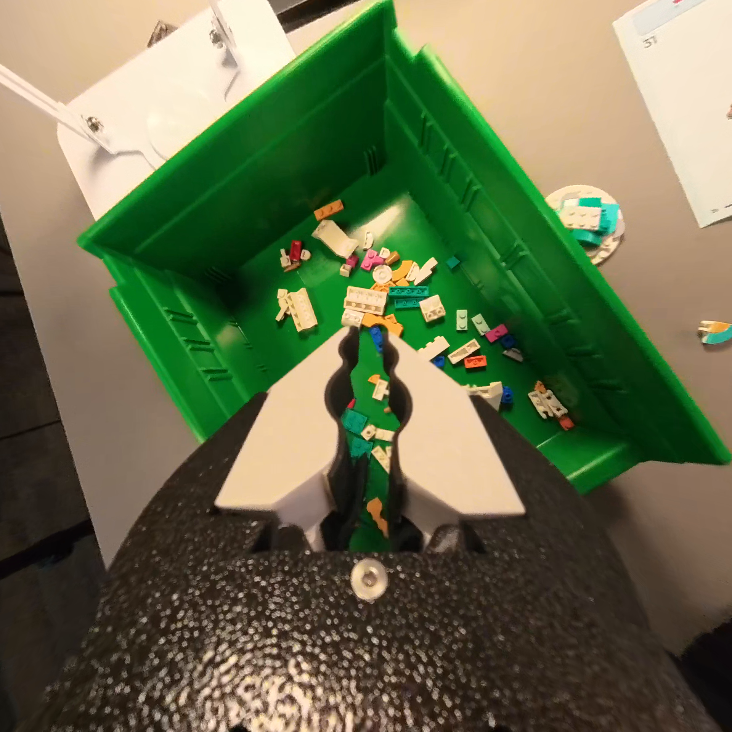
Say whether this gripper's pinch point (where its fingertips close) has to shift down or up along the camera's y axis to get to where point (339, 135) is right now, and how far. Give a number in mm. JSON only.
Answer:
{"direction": "up", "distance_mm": 140}

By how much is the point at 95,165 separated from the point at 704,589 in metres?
0.611

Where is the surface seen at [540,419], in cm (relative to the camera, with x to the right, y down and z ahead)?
(13.6, 4.2, 24.0)

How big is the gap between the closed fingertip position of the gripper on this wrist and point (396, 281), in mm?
115

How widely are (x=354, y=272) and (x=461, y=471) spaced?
0.214 meters

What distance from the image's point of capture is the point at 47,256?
0.290m

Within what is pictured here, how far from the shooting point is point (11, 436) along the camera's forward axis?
1149 millimetres

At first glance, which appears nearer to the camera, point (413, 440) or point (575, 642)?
point (575, 642)

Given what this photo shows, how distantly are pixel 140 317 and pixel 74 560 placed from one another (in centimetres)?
153.9

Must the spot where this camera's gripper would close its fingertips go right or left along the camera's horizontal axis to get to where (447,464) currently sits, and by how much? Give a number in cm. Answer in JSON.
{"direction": "right", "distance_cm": 1.9}

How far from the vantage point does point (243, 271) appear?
0.878ft

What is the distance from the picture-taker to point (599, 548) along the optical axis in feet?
0.189

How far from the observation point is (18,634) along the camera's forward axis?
1158 millimetres

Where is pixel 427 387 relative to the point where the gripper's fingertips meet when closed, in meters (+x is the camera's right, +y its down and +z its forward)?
(0.020, 0.022, -0.054)

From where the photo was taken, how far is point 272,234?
10.05 inches

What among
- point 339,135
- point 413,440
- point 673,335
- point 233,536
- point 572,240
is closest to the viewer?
point 233,536

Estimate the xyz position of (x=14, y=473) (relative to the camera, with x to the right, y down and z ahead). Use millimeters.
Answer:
(-1315, 403, 1149)

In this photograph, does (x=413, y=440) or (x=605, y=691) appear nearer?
(x=605, y=691)

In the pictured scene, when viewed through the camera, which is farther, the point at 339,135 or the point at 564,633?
the point at 339,135

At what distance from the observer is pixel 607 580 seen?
5.3 cm

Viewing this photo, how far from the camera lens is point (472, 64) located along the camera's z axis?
24.8 centimetres

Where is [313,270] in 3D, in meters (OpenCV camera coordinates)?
(-0.044, -0.081, 0.261)

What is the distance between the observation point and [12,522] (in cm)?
115.1

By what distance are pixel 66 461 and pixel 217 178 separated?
145.8cm

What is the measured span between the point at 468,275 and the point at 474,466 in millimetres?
203

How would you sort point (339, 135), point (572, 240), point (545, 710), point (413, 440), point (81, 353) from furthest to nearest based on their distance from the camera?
point (81, 353) → point (339, 135) → point (572, 240) → point (413, 440) → point (545, 710)

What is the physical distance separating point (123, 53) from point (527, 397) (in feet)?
1.535
